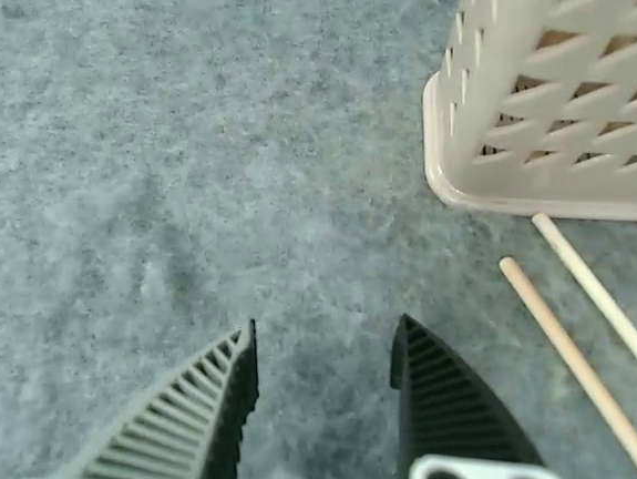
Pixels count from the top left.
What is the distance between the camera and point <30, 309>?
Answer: approx. 7.0 in
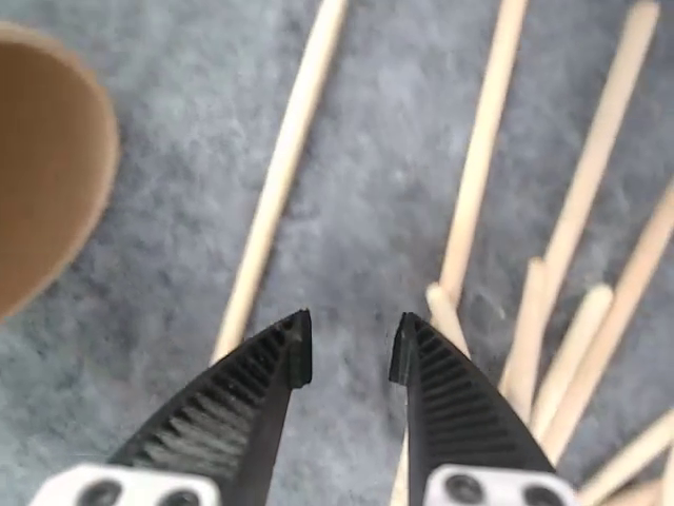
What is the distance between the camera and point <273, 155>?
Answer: approx. 4.9 in
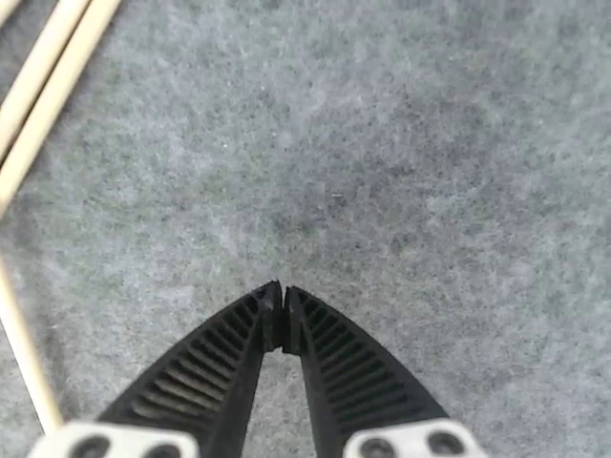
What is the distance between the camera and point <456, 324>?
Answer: approx. 5.7 in
